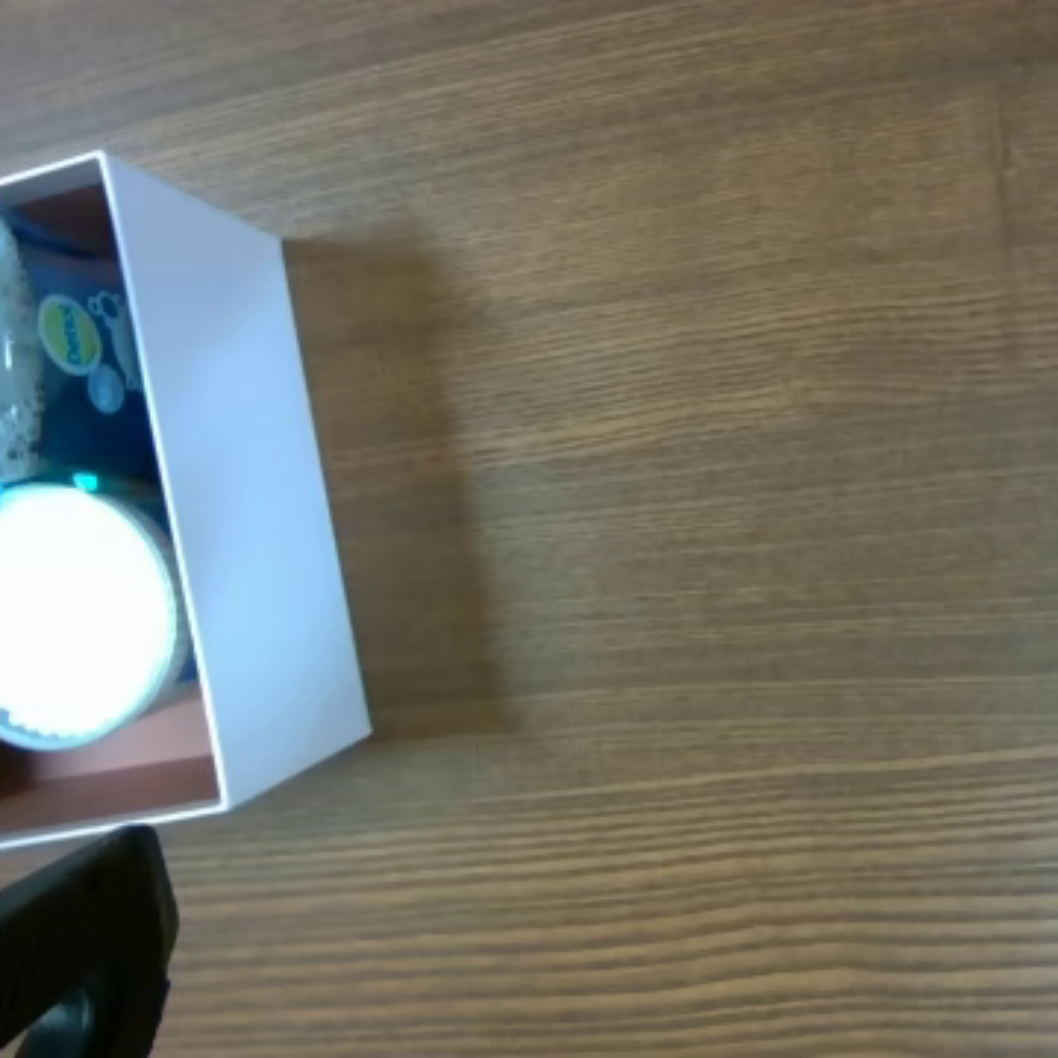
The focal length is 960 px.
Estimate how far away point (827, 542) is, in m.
0.33
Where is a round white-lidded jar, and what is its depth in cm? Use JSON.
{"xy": [57, 598], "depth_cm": 28.6}
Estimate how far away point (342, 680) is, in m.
0.34
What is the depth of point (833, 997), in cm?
33.2
